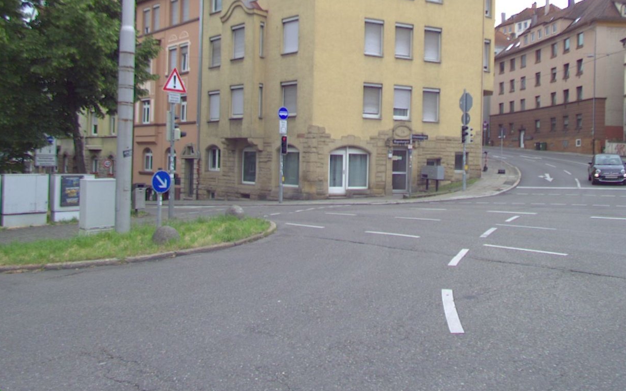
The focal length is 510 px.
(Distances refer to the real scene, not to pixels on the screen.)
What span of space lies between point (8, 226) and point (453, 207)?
1380 centimetres

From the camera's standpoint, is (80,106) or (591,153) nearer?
(80,106)

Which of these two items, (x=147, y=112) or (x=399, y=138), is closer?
(x=399, y=138)

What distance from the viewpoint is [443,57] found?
2707 centimetres

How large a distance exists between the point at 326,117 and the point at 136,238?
15617 millimetres

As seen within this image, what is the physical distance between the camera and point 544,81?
6091 centimetres

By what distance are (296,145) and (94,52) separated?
10671 millimetres

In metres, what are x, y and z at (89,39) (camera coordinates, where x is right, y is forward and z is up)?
(-7.63, 17.79, 5.22)

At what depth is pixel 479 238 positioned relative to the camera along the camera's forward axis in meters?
10.0

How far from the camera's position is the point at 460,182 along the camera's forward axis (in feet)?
91.2

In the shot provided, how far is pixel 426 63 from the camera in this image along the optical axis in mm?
26785

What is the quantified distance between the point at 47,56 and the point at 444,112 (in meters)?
18.8

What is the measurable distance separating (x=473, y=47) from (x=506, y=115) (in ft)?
151

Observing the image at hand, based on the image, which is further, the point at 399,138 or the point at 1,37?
the point at 399,138

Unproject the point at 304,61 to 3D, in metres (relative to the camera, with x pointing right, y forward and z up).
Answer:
(-0.42, 25.16, 6.48)

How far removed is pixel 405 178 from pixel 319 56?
7.72 meters

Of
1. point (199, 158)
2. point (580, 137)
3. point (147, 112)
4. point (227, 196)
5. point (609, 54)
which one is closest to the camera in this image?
point (227, 196)

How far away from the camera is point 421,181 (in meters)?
27.2

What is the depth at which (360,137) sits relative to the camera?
25866 millimetres

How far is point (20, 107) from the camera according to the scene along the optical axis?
1762 cm

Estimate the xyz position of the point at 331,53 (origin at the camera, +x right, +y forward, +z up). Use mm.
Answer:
(934, 25062, 6863)

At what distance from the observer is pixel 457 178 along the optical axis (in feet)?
91.4

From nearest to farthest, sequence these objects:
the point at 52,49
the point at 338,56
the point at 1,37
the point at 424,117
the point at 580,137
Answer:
1. the point at 1,37
2. the point at 52,49
3. the point at 338,56
4. the point at 424,117
5. the point at 580,137
